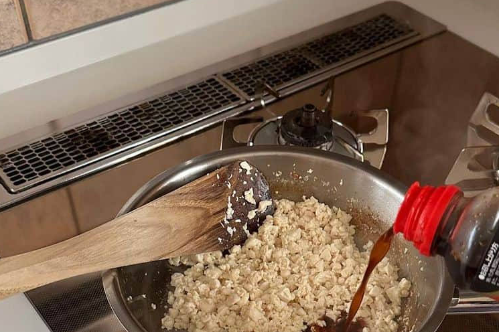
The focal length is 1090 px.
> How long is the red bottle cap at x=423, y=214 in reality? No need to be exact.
41 mm.
